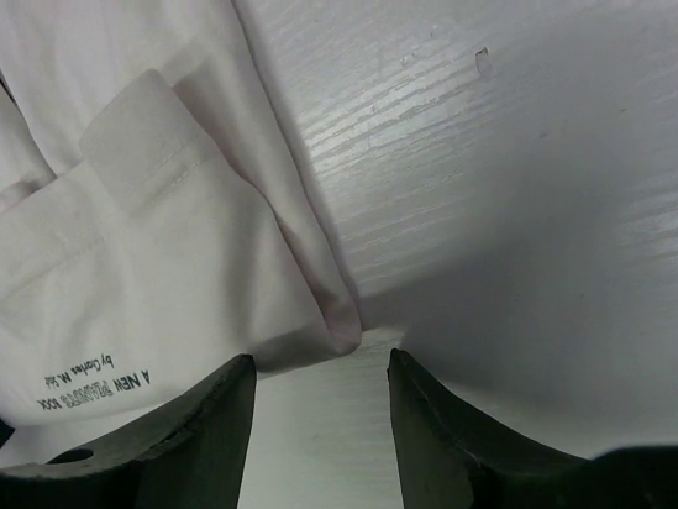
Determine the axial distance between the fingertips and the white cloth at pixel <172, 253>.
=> 0.034 meters
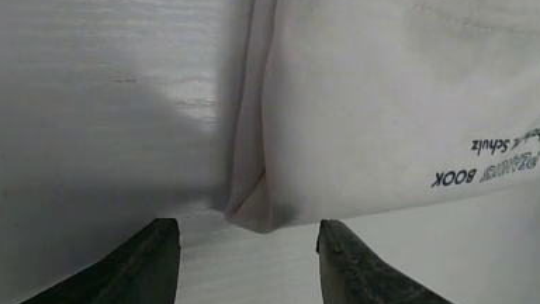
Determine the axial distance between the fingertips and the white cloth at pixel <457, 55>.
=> 0.054 meters
